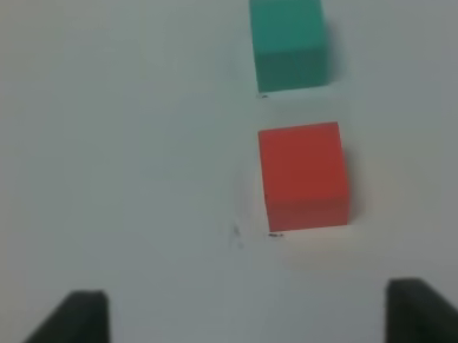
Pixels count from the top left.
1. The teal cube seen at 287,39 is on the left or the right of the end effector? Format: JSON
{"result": "right"}
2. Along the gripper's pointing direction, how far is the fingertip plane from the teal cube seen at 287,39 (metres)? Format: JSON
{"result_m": 0.272}
